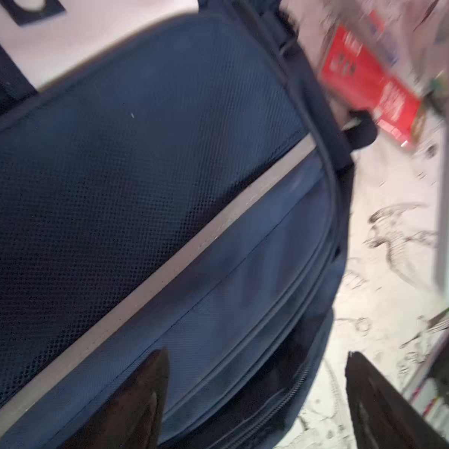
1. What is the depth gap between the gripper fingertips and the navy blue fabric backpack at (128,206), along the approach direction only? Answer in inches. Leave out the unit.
2.4
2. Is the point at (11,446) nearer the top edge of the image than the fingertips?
no
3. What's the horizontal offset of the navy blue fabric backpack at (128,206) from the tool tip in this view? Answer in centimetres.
left by 6.6
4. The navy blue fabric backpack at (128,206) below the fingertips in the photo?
no
